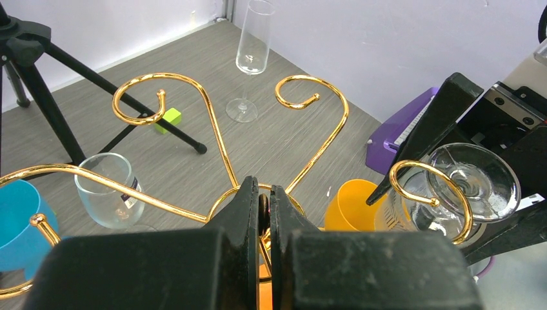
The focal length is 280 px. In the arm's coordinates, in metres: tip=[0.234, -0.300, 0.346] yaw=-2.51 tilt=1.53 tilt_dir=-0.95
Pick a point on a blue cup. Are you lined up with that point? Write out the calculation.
Blue cup: pixel (25, 247)
Spot straight below the gripper: (222, 304)
Error right in the image ≈ -0.211 m
Error up in the image ≈ 0.023 m
Image right, in the arm's axes = (cos(yaw), sin(yaw)) = (cos(-2.51), sin(-2.51)) = (-0.807, -0.590)
Image up, in the arm's axes = (-sin(yaw), cos(yaw)) = (0.590, -0.807)
Move = error right × image right + error up × image up = -0.211 × (-0.807, -0.590) + 0.023 × (0.590, -0.807) = (0.184, 0.106) m
Goal = tip + move = (0.234, -0.300) + (0.184, 0.106) = (0.418, -0.194) m
Distance to move = √(0.184² + 0.106²) = 0.212 m
Lined up (within 0.02 m)? 0.212 ≥ 0.02, so no
